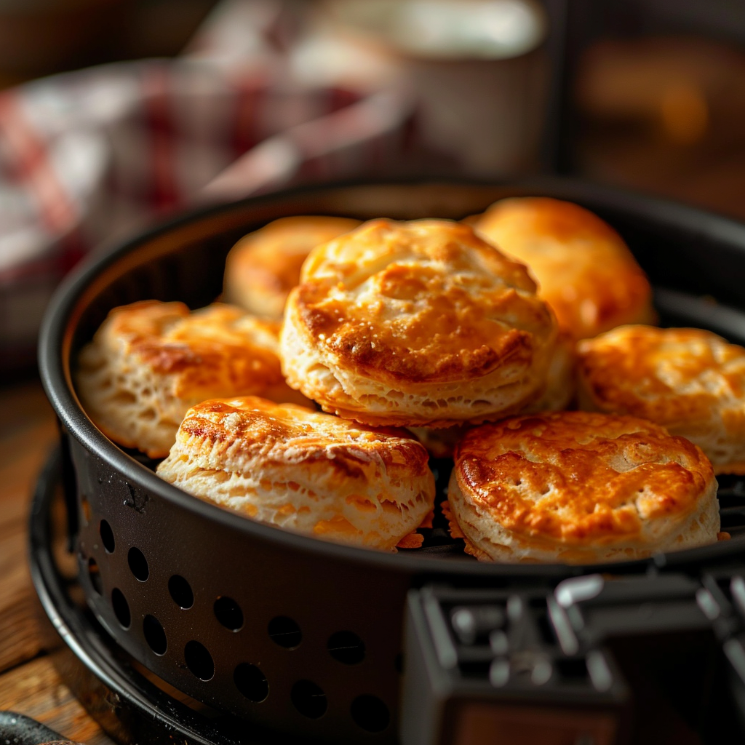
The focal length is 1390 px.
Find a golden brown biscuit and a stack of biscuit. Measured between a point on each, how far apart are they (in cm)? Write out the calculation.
Golden brown biscuit: at (416, 327), depth ≈ 34.6 cm
Stack of biscuit: at (433, 390), depth ≈ 34.0 cm
Gap across the image ≈ 1.6 cm
Depth gap = 34.6 − 34.0 = 0.6 cm
Total distance = √(gap across the image² + depth gap²) = √(1.6² + 0.6²) = 1.7 cm
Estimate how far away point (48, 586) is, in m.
0.386
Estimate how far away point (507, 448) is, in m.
0.344
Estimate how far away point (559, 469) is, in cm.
33.4
